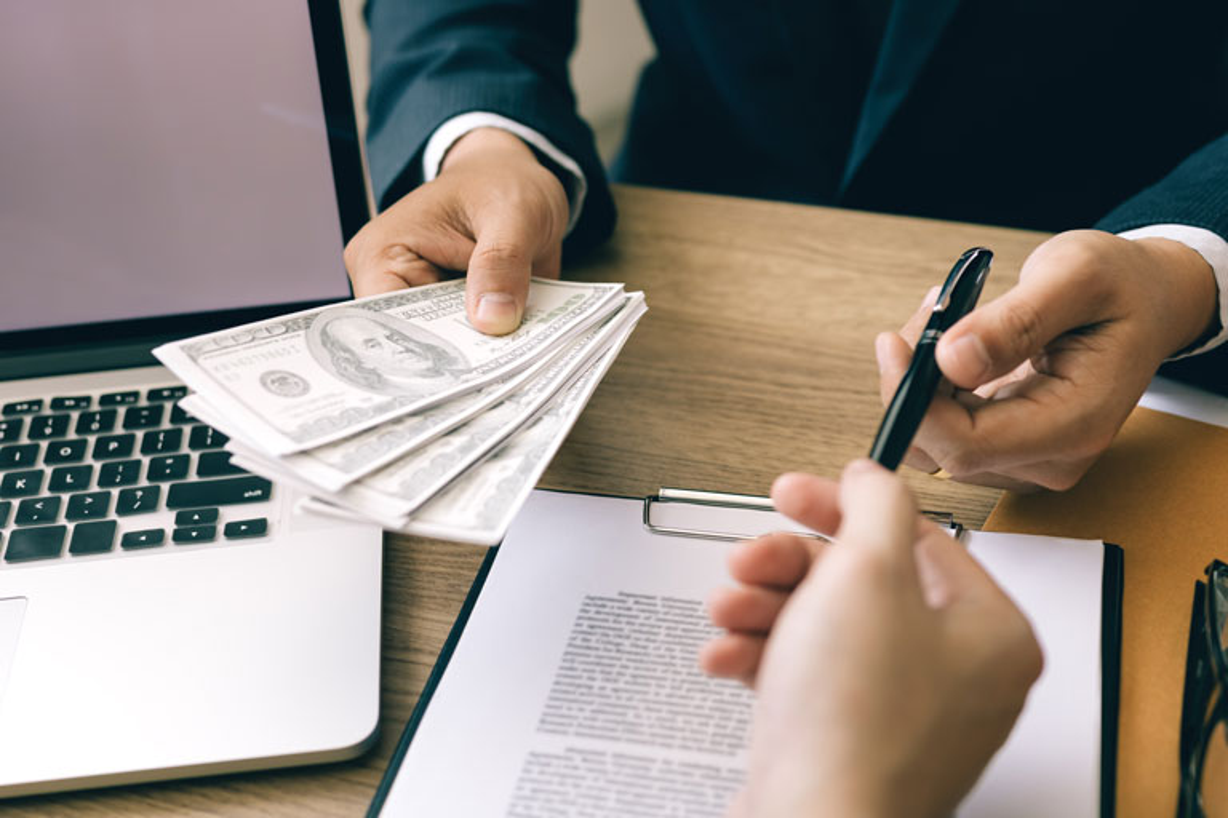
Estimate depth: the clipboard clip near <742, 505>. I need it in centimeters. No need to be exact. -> Approximately 48 cm
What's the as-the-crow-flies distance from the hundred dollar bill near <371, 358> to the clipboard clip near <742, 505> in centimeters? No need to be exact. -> Approximately 15 cm
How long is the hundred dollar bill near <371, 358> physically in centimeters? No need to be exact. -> Approximately 16 cm
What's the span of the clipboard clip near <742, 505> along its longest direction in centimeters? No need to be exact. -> Approximately 11 cm
